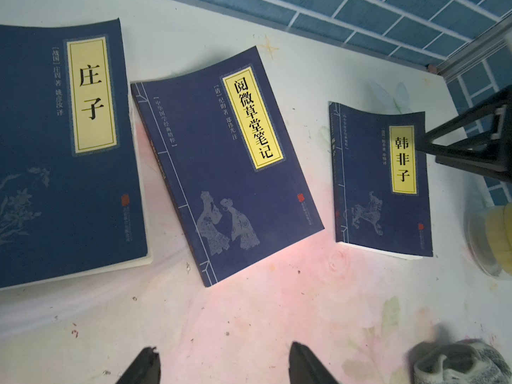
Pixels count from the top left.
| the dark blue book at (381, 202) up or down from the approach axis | down |
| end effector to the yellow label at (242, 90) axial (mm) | 194 |
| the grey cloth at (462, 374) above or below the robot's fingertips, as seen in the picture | below |
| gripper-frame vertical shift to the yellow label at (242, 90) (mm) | up: 84 |
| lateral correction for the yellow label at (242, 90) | right |
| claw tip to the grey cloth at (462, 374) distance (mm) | 324 |
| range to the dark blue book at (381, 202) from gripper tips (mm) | 288 |
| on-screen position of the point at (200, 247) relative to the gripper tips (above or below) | above |
